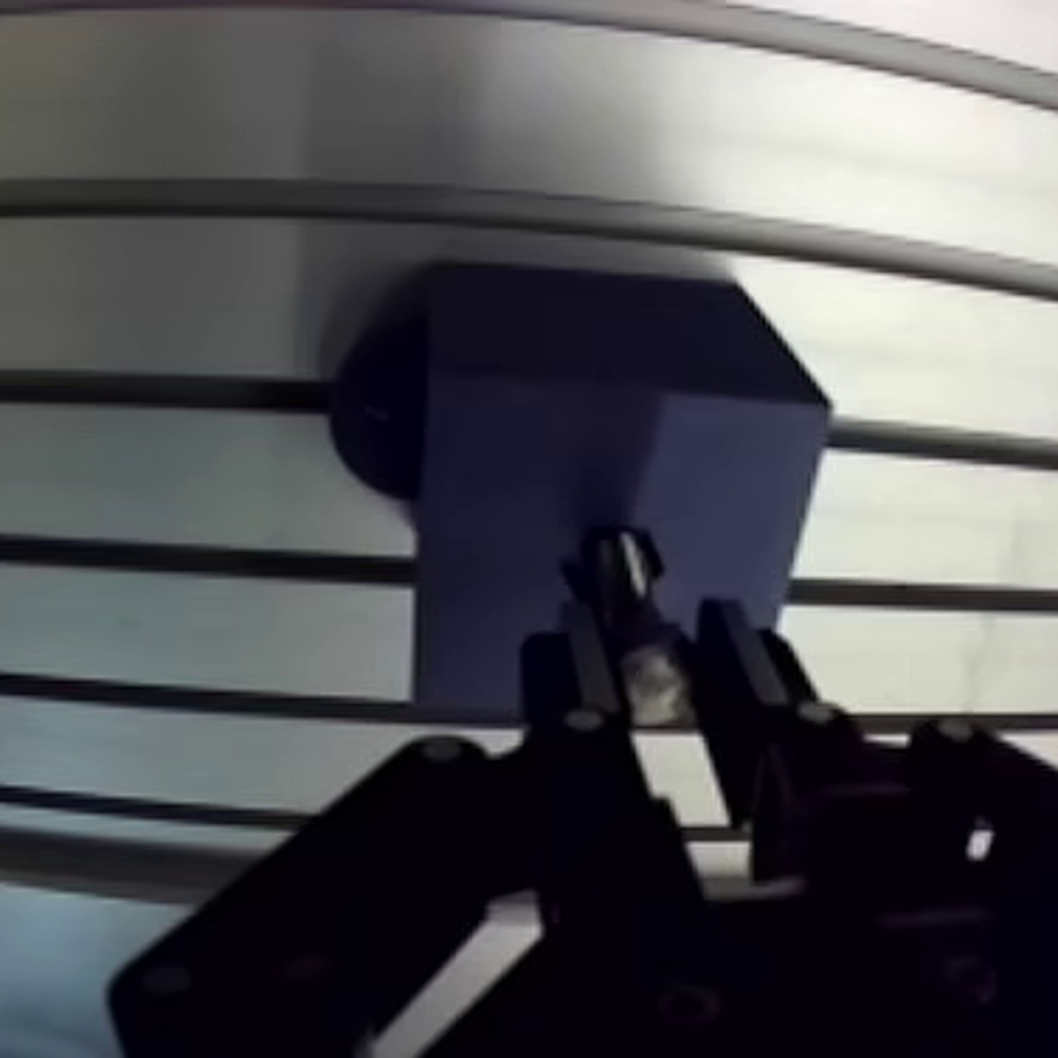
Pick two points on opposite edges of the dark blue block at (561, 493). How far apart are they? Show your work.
True size ≈ 7.3 cm
Opposite edges: (421, 489), (806, 500)
Size in the image = √((806 - 421)² + (500 - 489)²) = 385 px
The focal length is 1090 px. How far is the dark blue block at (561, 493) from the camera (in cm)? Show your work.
Depth = focal length × true size / size in the image = 1090 × 7.3 / 385 = 20.7 cm
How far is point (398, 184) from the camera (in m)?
0.235
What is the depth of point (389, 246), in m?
0.243
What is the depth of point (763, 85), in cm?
22.2
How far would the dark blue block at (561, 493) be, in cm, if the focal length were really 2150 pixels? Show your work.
Depth = focal length × true size / size in the image = 2150 × 7.3 / 385 = 40.8 cm
